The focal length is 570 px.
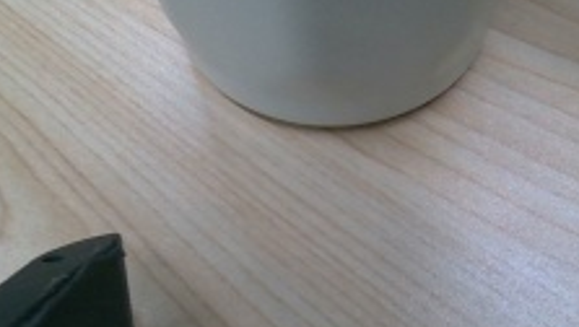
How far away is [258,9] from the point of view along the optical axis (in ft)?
0.29

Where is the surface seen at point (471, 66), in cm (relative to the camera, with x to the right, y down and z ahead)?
(4.0, -2.1, 12.2)

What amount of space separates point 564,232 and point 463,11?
4.4cm

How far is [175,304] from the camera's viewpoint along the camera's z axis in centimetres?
10.1

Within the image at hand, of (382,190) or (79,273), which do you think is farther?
(382,190)

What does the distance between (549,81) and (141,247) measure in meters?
0.09

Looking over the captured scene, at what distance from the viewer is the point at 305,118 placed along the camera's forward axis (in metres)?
0.11

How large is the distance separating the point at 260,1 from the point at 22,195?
2.49 inches

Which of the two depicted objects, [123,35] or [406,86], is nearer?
[406,86]

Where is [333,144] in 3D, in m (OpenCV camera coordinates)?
(0.009, -0.004, 0.115)

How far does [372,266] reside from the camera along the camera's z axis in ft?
0.33

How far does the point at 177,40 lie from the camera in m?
0.13

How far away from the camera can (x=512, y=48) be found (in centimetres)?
12.4

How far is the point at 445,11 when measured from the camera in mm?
93

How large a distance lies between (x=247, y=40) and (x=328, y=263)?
0.04 meters

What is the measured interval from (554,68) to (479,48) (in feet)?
0.06

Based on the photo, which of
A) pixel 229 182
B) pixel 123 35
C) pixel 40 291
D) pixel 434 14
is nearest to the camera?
pixel 40 291

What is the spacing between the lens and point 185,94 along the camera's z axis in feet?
0.41

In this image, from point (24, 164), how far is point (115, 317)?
0.06 metres

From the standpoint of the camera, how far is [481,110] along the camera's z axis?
11.6 cm

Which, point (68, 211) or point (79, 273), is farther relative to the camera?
point (68, 211)

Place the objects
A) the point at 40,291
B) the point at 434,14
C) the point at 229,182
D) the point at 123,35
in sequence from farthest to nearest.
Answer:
1. the point at 123,35
2. the point at 229,182
3. the point at 434,14
4. the point at 40,291

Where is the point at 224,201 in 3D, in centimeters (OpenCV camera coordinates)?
(-1.2, 0.7, 11.1)
